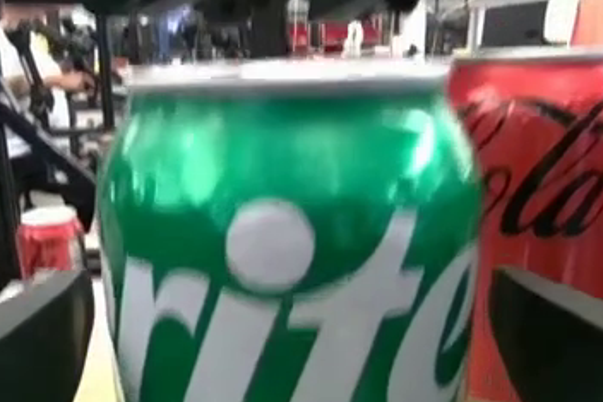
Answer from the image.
How far left/right must the TCP travel to sit in line with the green can, in m?
Left 0.003 m

Estimate the distance between the camera and the green can.
(A) 0.076 m
(B) 0.140 m
A

